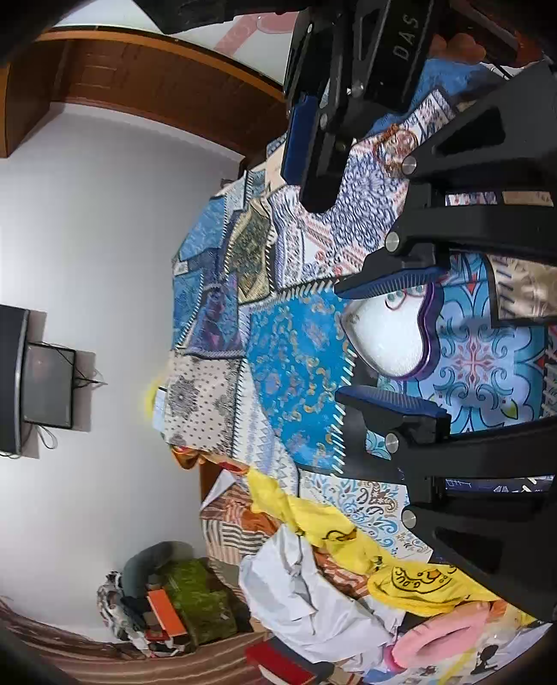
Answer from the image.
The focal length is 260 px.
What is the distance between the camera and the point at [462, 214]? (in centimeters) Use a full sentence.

The point at [462, 214] appears at a camera distance of 4.8cm.

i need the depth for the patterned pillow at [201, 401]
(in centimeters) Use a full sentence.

Along the camera's viewing axis, the patterned pillow at [201, 401] is 56.3cm out.

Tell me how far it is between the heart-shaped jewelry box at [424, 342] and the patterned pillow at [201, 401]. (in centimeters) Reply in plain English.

Straight-line distance, the heart-shaped jewelry box at [424, 342] to the patterned pillow at [201, 401]: 49.3cm.

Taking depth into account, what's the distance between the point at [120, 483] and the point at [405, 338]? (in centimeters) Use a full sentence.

distance from the point at [120, 483] to the point at [405, 338] is roughly 151.1cm

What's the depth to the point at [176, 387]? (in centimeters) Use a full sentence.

Seen from the camera, the point at [176, 387] lies at a depth of 60.1cm.

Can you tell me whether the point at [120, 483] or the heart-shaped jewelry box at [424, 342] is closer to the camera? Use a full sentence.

For the point at [120, 483] versus the heart-shaped jewelry box at [424, 342], closer to the camera is the heart-shaped jewelry box at [424, 342].

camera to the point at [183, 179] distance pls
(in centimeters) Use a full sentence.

The range from the camera to the point at [183, 179] is 163.6cm.

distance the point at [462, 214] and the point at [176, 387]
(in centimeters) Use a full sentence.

The straight-line distance between the point at [462, 214] and the point at [176, 387] is 64.1cm.

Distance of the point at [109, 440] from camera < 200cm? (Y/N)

Y

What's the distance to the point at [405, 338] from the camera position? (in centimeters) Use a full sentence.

The z-distance from the camera to the point at [405, 338] is 20.4cm.

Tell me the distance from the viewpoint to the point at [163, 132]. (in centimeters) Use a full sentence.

The estimated depth of the point at [163, 132] from the camera is 154.0cm.

